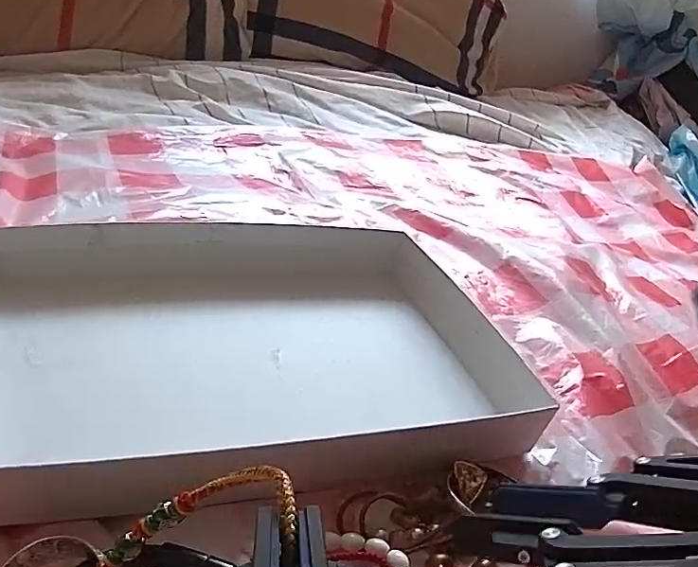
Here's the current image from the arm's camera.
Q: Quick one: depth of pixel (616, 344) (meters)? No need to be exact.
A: 0.41 m
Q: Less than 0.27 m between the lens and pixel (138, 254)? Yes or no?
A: no
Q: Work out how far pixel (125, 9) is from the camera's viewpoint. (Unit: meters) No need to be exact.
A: 0.80 m
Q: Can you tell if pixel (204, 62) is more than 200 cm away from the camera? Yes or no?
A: no
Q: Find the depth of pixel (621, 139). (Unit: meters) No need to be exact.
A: 1.15 m
